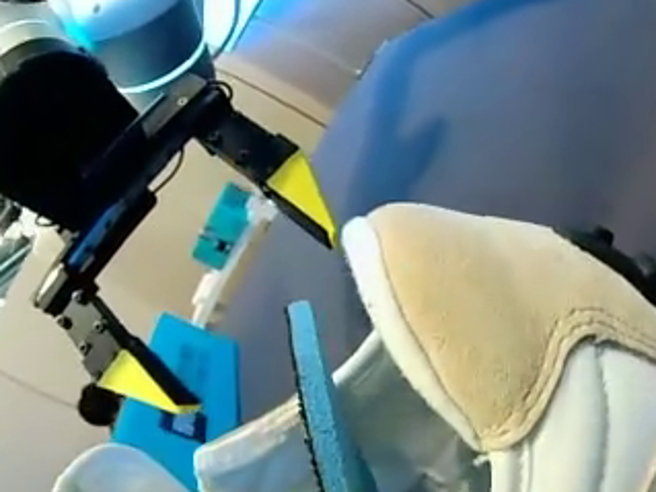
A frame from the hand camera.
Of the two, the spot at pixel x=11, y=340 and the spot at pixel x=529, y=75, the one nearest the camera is the spot at pixel x=529, y=75.
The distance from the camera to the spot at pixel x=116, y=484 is 10.4 centimeters.
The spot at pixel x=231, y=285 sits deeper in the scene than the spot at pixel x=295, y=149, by 189.3 centimeters.
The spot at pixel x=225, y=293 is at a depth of 207.8 centimeters.
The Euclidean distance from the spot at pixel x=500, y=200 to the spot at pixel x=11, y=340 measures 272.4 centimeters.
